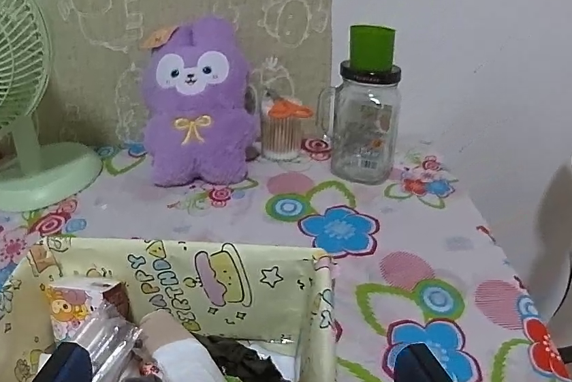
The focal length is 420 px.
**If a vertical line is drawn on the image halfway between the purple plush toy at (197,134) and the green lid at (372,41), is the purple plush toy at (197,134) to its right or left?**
left

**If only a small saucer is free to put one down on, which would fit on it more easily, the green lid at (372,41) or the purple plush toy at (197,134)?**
the green lid

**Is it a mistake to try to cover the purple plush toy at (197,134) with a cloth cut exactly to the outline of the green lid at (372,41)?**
yes

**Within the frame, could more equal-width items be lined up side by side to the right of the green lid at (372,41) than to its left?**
no

